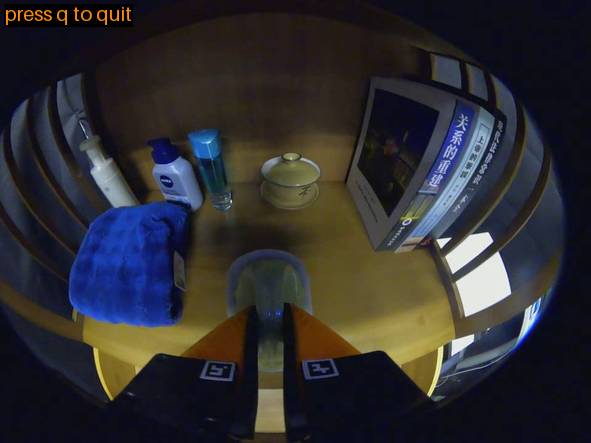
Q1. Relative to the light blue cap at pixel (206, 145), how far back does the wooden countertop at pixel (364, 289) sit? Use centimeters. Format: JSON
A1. {"estimate_cm": 2.9}

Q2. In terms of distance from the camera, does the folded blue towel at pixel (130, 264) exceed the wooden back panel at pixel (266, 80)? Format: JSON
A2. {"estimate": false}

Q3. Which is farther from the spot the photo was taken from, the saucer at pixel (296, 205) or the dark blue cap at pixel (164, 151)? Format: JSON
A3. {"estimate": "saucer"}

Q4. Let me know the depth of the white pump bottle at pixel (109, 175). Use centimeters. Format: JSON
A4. {"estimate_cm": 18.5}

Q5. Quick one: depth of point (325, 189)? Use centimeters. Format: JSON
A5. {"estimate_cm": 34.9}

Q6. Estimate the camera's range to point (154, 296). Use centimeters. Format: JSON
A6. {"estimate_cm": 13.8}

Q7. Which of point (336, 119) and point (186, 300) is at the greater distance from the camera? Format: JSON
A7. {"estimate": "point (336, 119)"}

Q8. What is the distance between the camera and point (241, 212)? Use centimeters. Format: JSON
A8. {"estimate_cm": 29.4}

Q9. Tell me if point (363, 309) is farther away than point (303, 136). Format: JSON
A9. {"estimate": false}

